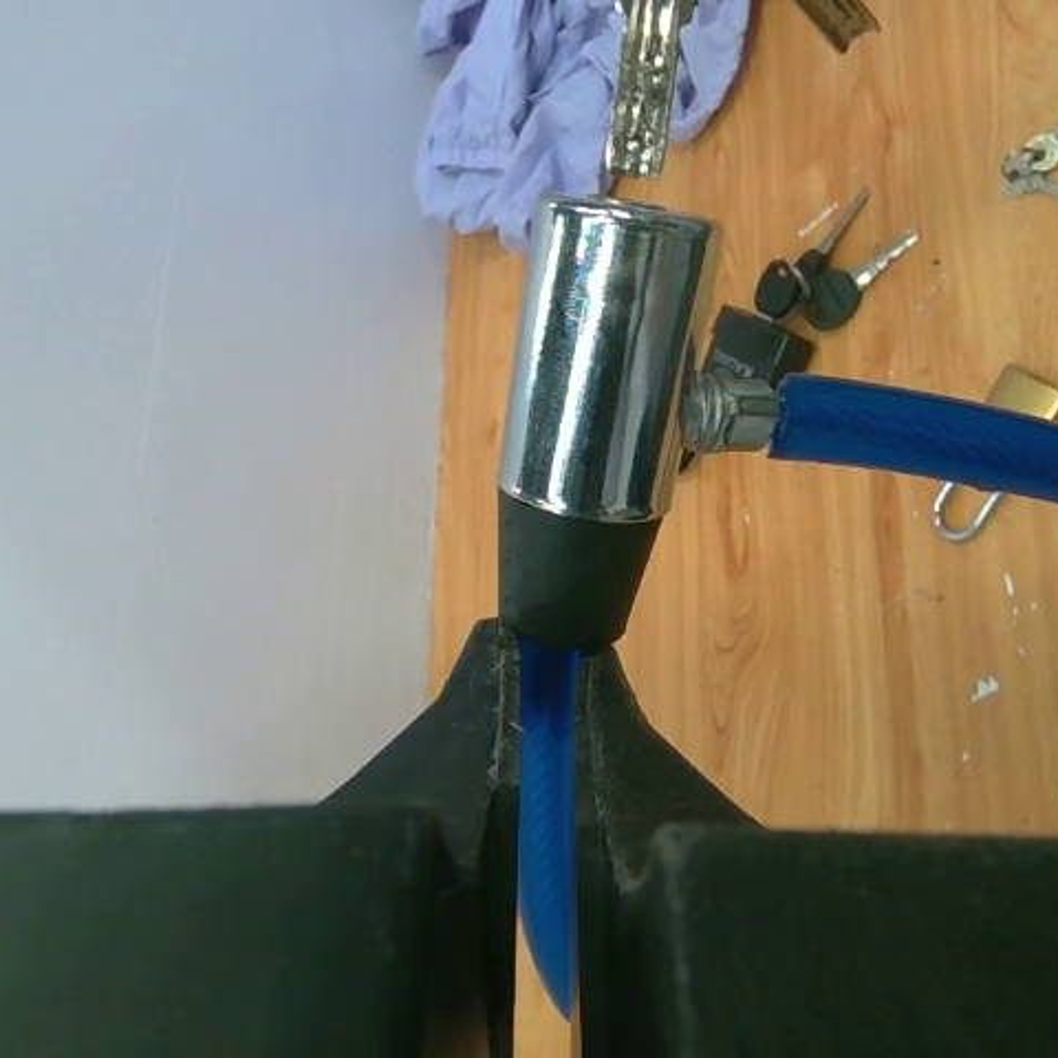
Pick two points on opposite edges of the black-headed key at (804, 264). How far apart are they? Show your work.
Actual size ≈ 7.1 cm
Endpoints: (758, 311), (863, 206)
Size in pixels = √((863 − 758)² + (311 − 206)²) = 148 px
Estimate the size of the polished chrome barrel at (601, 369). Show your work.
Actual size ≈ 3.9 cm
Endpoints: (574, 517), (632, 203)
Size in pixels = √((632 − 574)² + (517 − 203)²) = 319 px
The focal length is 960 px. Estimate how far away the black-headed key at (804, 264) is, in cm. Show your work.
Depth = focal length × actual size ÷ size in pixels = 960 × 7.1 ÷ 148 = 46.1 cm
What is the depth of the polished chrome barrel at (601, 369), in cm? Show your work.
Depth = focal length × actual size ÷ size in pixels = 960 × 3.9 ÷ 319 = 11.7 cm
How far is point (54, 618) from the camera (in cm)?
62.0
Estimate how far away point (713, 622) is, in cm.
50.9
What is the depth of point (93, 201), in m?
0.678
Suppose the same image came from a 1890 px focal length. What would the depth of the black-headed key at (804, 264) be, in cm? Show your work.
Depth = focal length × actual size ÷ size in pixels = 1890 × 7.1 ÷ 148 = 90.7 cm
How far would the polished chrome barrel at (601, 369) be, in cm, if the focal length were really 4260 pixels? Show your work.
Depth = focal length × actual size ÷ size in pixels = 4260 × 3.9 ÷ 319 = 52.1 cm
